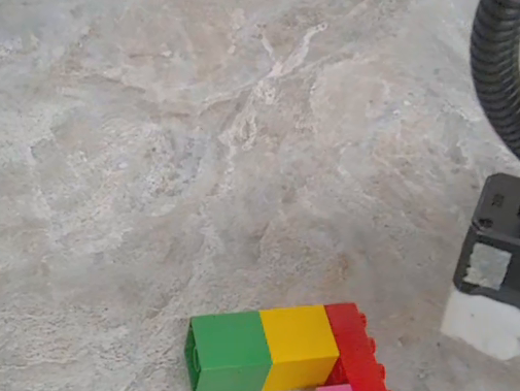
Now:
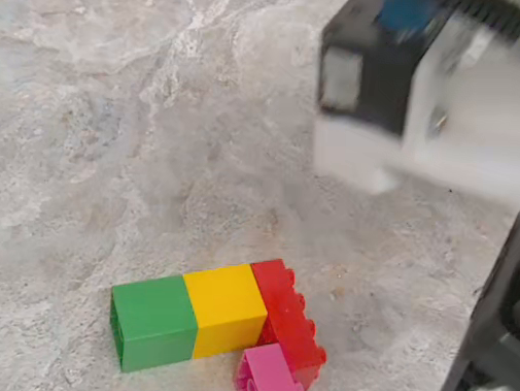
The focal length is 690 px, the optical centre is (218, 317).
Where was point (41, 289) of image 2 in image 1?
[120, 314]
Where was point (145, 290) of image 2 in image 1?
[222, 323]
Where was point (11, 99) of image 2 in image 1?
[99, 133]
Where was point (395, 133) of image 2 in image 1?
moved
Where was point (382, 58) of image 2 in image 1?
moved
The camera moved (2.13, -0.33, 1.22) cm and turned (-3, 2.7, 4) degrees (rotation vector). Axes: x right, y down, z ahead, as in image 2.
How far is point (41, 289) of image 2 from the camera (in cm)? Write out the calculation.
Same point in image 1: (120, 314)
Lens distortion: small
With the camera's turn undone = (120, 314) rotated by (3, -2.7, -4) degrees = (85, 286)
Shift in x = 85 - 41 = 44 px
Pixels from centre = 85 - 218 = -133 px
Depth = (focal length * move right - pixels from centre * move ahead) / shift = (690 * 2.13 - (-133) * 1.22) / 44 = (1469.7 - (-162.26)) / 44 = 1631.96 / 44 = 37.1 cm
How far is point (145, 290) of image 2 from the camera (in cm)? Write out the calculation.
Same point in image 1: (222, 323)
Lens distortion: small
With the camera's turn undone = (222, 323) rotated by (3, -2.7, -4) degrees = (189, 288)
Shift in x = 189 - 145 = 44 px
Pixels from centre = 189 - 218 = -29 px
Depth = (focal length * move right - pixels from centre * move ahead) / shift = (690 * 2.13 - (-29) * 1.22) / 44 = (1469.7 - (-35.38)) / 44 = 1505.08 / 44 = 34.2 cm
